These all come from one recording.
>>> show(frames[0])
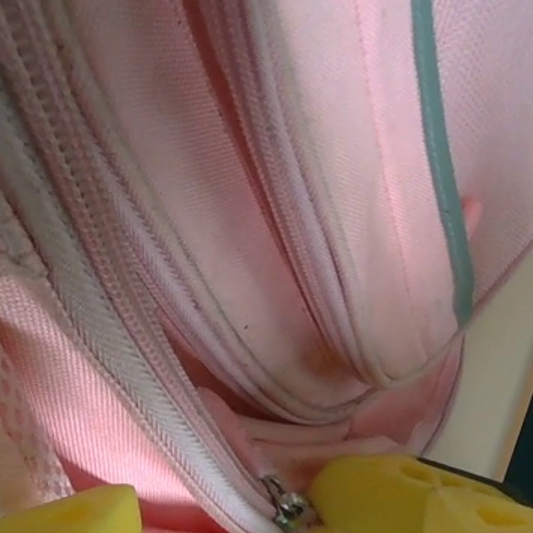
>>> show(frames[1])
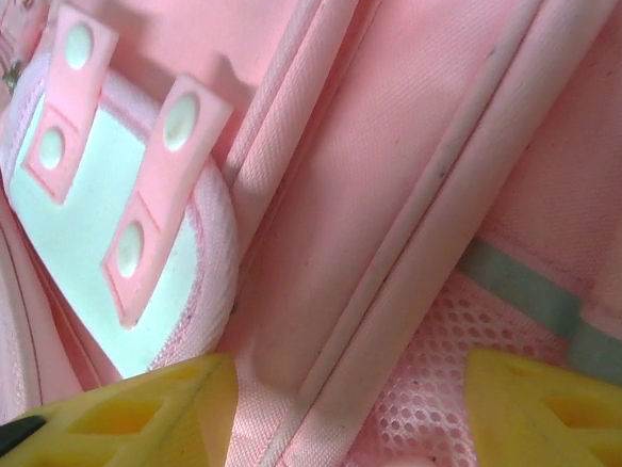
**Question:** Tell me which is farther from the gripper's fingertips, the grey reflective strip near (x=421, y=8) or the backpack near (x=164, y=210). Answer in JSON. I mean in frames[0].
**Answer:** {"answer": "grey reflective strip"}

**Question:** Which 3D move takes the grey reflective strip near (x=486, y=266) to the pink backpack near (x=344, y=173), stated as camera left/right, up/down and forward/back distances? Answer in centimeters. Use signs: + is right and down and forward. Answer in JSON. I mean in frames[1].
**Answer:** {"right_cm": -3.0, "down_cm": -2.0, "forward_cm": 0.3}

